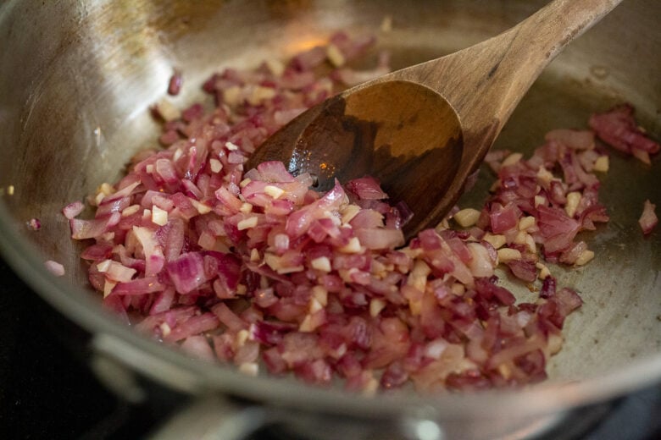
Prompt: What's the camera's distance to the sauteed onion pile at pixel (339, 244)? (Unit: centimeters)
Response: 30.8

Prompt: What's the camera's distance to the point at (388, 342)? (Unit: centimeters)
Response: 30.7

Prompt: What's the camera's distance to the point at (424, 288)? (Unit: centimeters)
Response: 31.1

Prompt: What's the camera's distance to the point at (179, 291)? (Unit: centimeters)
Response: 31.5

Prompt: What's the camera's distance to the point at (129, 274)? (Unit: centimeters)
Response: 31.8

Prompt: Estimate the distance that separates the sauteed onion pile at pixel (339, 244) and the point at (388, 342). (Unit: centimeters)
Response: 3.2

